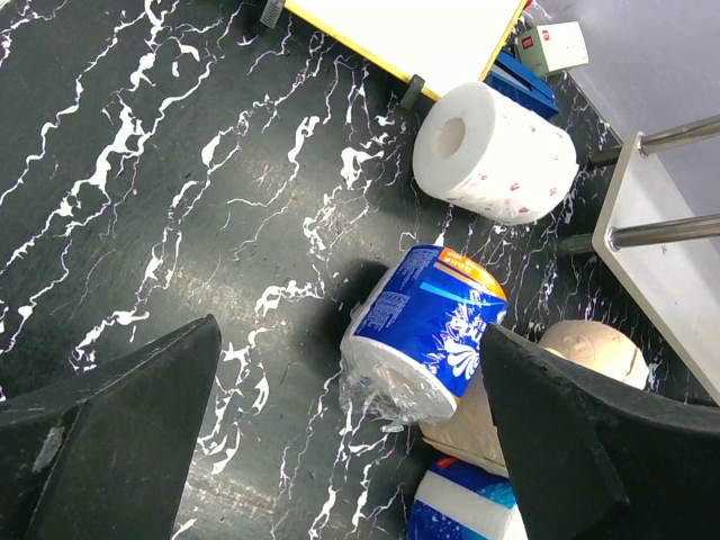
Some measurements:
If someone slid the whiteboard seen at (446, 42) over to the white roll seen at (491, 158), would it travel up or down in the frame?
Down.
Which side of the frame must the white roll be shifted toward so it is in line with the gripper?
Left.
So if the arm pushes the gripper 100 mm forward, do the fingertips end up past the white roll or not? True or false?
False.
